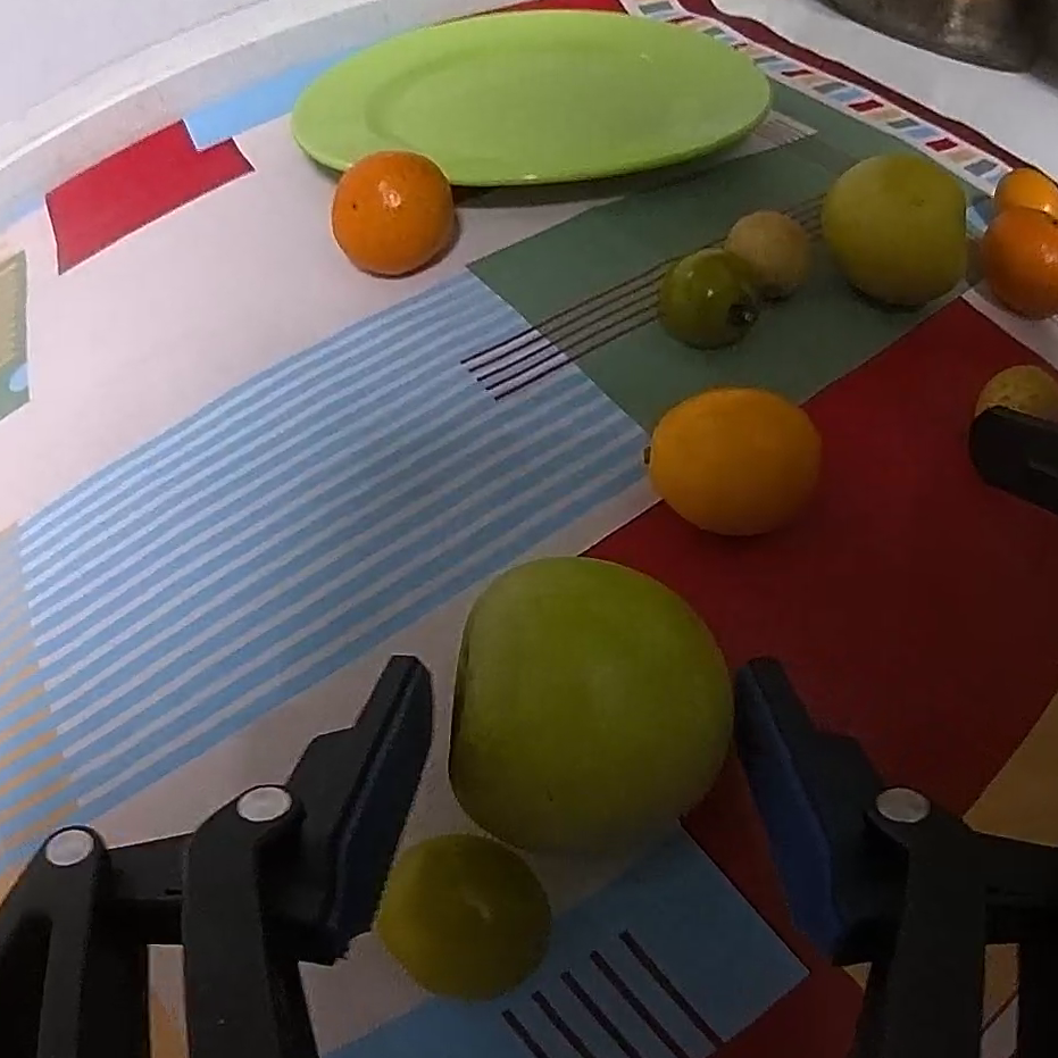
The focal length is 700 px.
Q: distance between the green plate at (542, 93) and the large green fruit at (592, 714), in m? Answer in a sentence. Taking depth into account, the green plate at (542, 93) and the large green fruit at (592, 714) are 0.305 m apart.
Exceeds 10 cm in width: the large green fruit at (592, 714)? No.
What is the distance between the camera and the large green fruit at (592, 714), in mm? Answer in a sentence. From the lens, the large green fruit at (592, 714) is about 90 mm away.
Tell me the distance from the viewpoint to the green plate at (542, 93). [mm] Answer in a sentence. The estimated depth of the green plate at (542, 93) from the camera is 297 mm.
